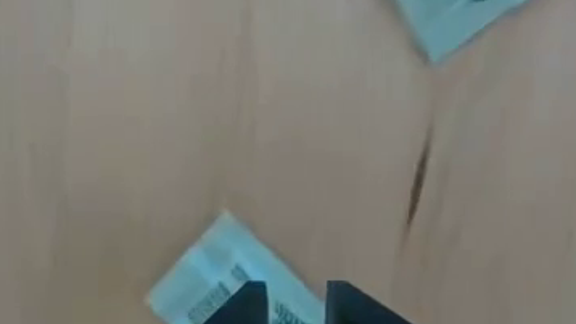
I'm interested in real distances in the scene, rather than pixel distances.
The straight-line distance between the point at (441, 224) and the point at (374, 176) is 2.3 centimetres.
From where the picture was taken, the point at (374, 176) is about 14.4 centimetres away.
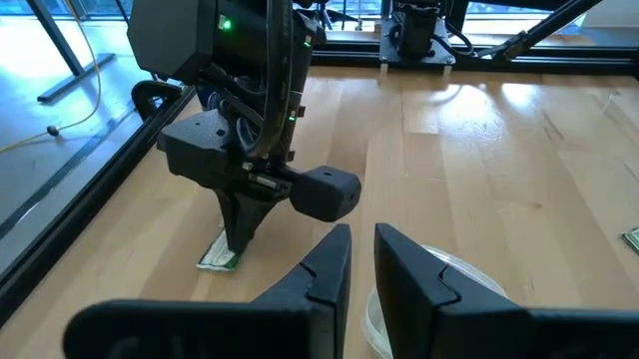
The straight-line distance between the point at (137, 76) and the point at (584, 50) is 302.9 centimetres.
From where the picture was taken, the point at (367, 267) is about 29.8 centimetres away.
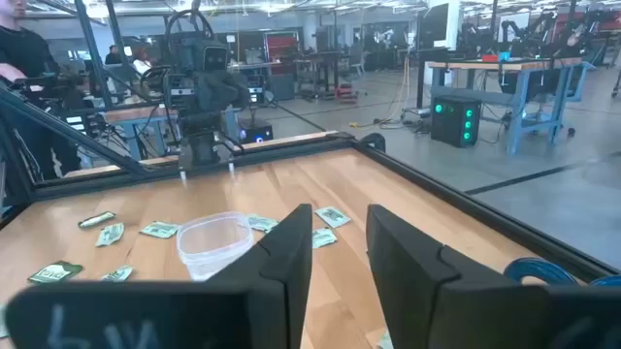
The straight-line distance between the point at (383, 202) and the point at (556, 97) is 341.7 centimetres.
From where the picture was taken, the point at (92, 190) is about 66.8 centimetres away.
